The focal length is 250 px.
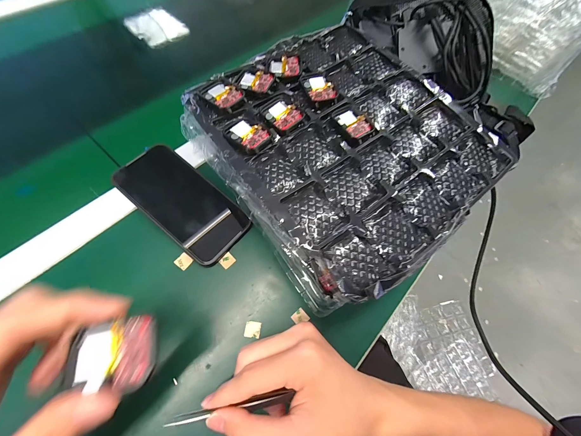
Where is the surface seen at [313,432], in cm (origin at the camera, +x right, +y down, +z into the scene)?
(1.6, 14.8, 17.0)

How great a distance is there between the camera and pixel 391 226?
225 mm

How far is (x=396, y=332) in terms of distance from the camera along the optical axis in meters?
0.93

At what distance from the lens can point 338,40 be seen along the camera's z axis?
331mm

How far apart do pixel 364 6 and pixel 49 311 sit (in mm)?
599

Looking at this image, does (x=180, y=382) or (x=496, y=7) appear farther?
(x=496, y=7)

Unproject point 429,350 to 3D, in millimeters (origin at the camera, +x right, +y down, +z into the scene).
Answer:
(521, 494, 921)

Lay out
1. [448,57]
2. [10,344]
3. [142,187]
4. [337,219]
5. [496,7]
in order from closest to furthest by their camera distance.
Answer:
[10,344]
[337,219]
[142,187]
[448,57]
[496,7]

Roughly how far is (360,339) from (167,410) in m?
0.20

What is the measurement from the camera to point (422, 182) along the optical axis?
0.836ft

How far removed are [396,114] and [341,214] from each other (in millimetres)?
155

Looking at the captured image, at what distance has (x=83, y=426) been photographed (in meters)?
0.12

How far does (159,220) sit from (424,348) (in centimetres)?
103.3

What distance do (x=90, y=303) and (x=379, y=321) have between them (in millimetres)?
258

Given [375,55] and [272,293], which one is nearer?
[272,293]

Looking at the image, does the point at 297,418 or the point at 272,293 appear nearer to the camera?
the point at 297,418

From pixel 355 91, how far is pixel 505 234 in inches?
49.70

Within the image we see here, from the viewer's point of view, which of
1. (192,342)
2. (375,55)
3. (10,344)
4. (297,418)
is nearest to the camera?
(10,344)

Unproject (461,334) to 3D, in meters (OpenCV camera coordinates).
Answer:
(0.672, 0.457, 0.969)

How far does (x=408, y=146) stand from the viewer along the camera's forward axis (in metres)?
0.27

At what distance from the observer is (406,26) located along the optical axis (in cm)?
38.1

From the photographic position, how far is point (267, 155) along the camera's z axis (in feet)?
0.82

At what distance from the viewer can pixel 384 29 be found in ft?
1.35
